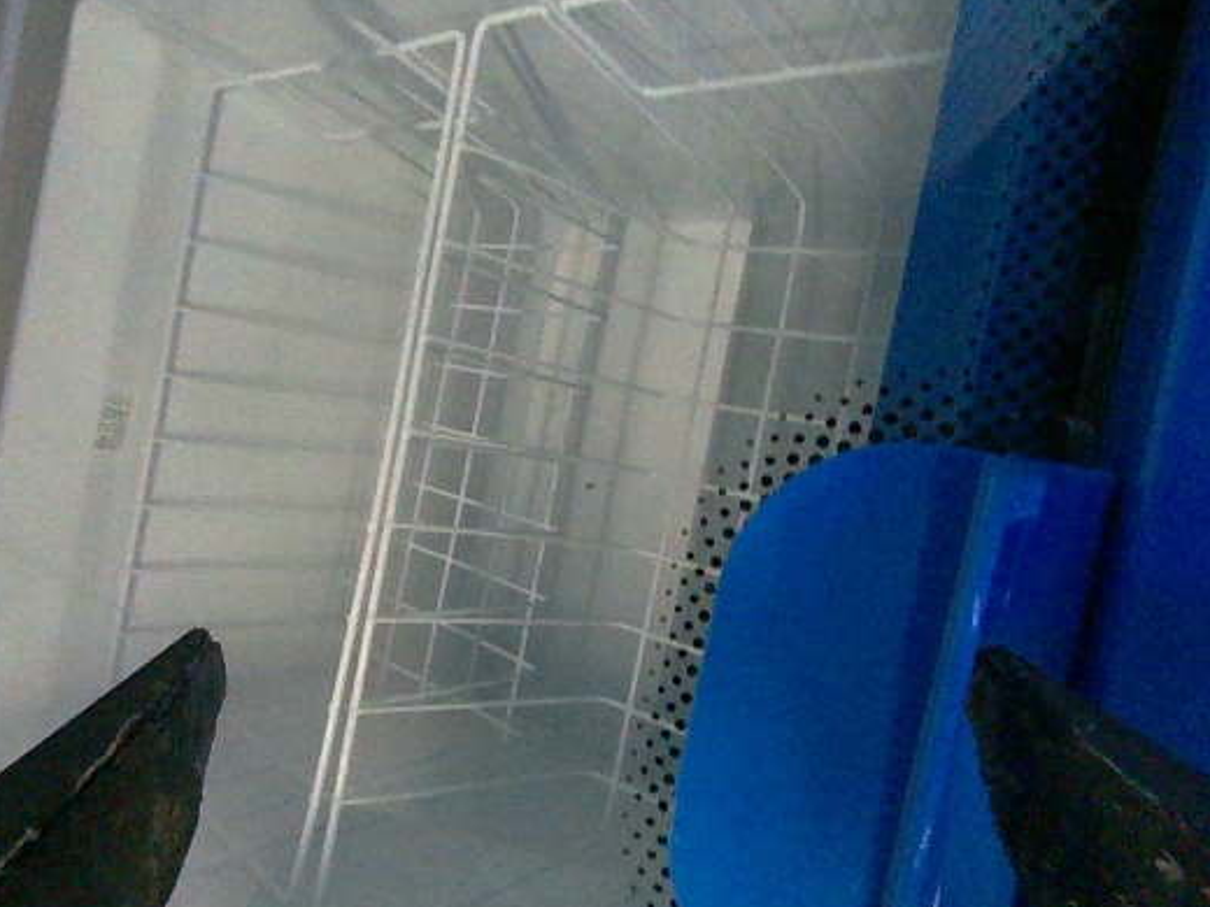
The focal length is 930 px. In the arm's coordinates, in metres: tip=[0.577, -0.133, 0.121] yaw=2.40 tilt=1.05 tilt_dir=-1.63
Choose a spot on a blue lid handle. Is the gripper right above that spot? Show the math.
Blue lid handle: at (857, 715)
Spot straight below the gripper: (739, 670)
Offset right in the picture ≈ 0.016 m
Offset up in the picture ≈ -0.006 m
Picture right, in the arm's axes = (cos(yaw), sin(yaw)) = (cos(2.40), sin(2.40)) = (-0.737, 0.675)
Picture up, in the arm's axes = (-sin(yaw), cos(yaw)) = (-0.675, -0.737)
Move = offset right × picture right + offset up × picture up = 0.016 × (-0.737, 0.675) + (-0.006) × (-0.675, -0.737) = (-0.008, 0.015) m
Goal = tip + move = (0.577, -0.133) + (-0.008, 0.015) = (0.569, -0.118) m
Length of the move = √((-0.008)² + 0.015²) = 0.017 m
Lined up (within 0.02 m)? 0.017 < 0.02, so yes
